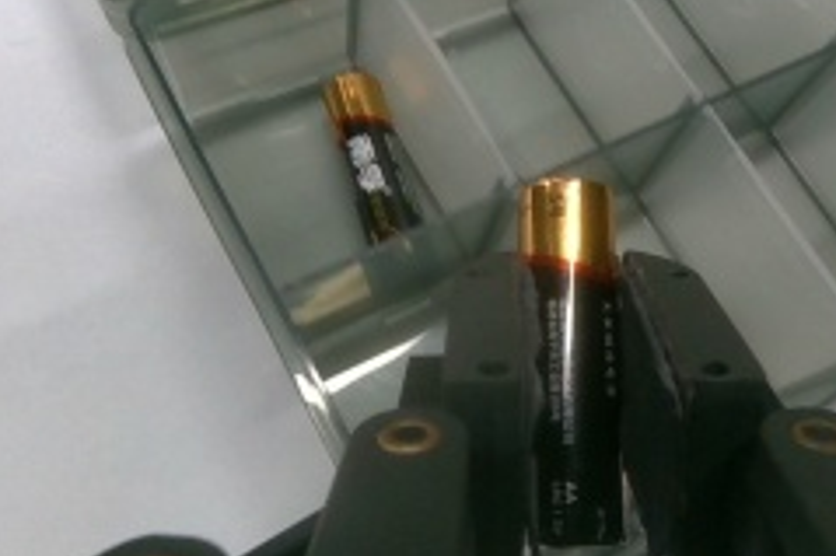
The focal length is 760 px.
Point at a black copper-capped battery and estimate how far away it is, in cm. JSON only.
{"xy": [564, 225], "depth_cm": 9.7}
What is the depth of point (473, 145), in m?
0.151
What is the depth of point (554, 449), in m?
0.092
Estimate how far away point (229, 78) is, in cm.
18.3
